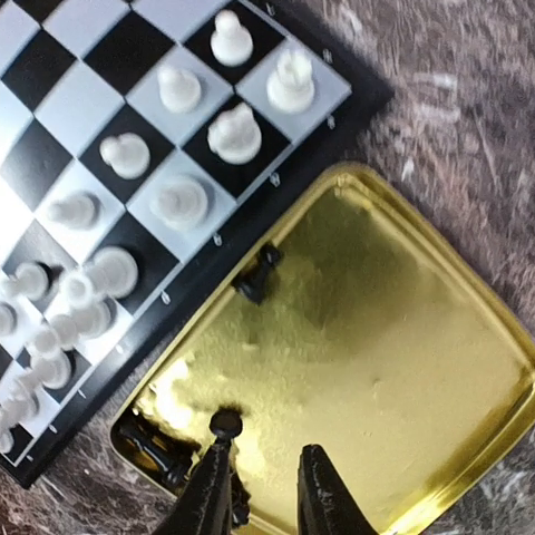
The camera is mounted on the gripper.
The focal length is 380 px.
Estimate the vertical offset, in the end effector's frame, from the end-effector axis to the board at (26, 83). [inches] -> 4.1 inches up relative to the gripper axis.
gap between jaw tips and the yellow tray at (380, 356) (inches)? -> Looks like 3.6 inches.
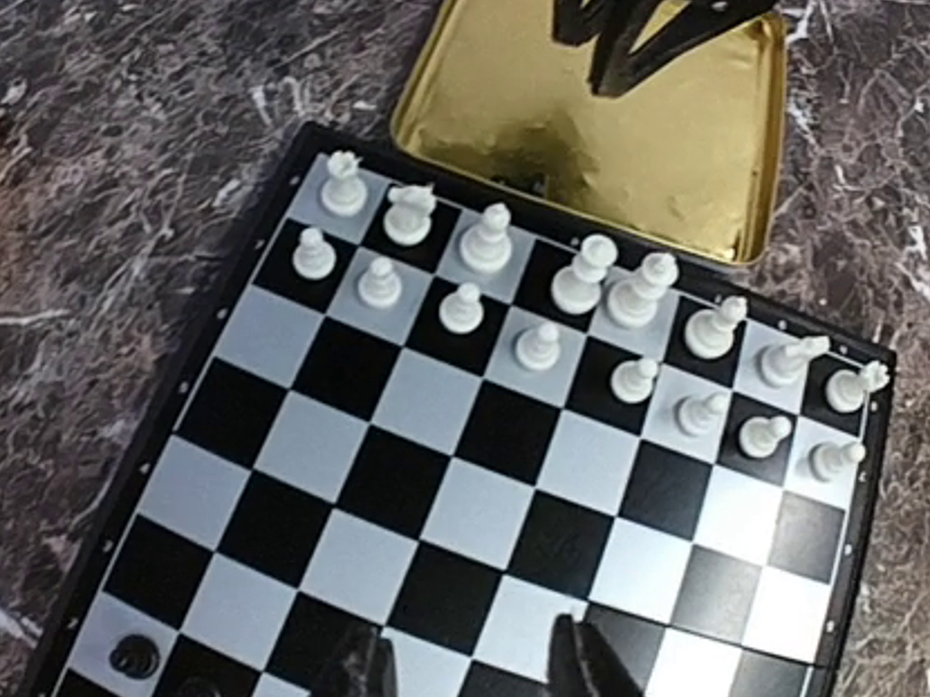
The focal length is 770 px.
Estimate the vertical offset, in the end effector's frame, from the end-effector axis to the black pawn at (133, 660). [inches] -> 5.0 inches down relative to the gripper axis.
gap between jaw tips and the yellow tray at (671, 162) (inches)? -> Looks like 11.4 inches.
